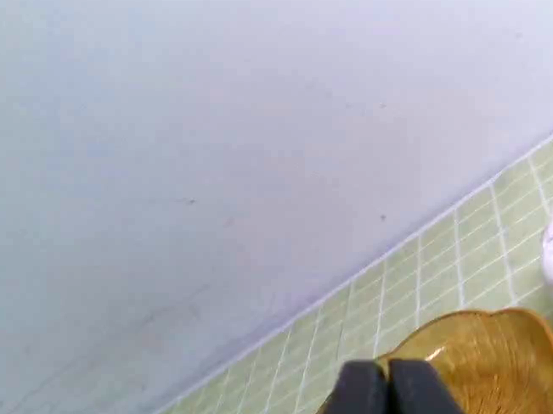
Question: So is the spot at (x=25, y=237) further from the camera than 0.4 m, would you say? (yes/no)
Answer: Yes.

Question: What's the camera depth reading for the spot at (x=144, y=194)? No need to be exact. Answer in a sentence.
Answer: I'd estimate 0.85 m.

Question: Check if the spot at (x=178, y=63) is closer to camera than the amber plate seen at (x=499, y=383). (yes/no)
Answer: No.

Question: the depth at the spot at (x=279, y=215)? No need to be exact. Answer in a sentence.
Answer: The depth is 0.84 m.

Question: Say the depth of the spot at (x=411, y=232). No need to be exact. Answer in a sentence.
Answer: I'd say 0.83 m.

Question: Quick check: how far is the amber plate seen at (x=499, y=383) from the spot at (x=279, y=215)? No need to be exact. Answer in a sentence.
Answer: It's about 0.39 m.

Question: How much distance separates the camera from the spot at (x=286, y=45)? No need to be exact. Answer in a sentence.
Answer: The camera is 0.75 m from the spot at (x=286, y=45).

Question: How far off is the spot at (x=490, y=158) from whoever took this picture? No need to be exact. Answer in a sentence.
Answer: I'd estimate 0.78 m.

